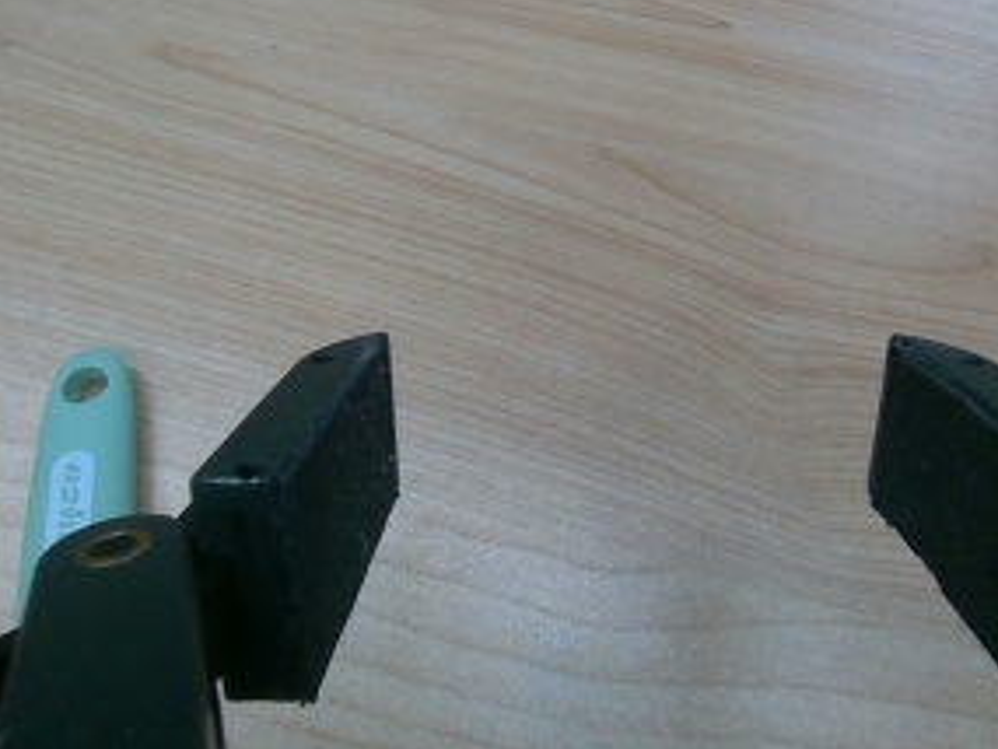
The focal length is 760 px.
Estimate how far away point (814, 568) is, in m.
0.144
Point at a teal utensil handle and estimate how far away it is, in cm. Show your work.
Position in the image: (82, 484)
Edges: (34, 479), (135, 491)
Size in pixels = sqrt((135 - 34)^2 + (491 - 479)^2) = 102 px
True size ≈ 1.7 cm
Distance = focal length * true size / size in pixels = 760 * 1.7 / 102 = 12.7 cm
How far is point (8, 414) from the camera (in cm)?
14.4
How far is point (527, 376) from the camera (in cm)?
15.8
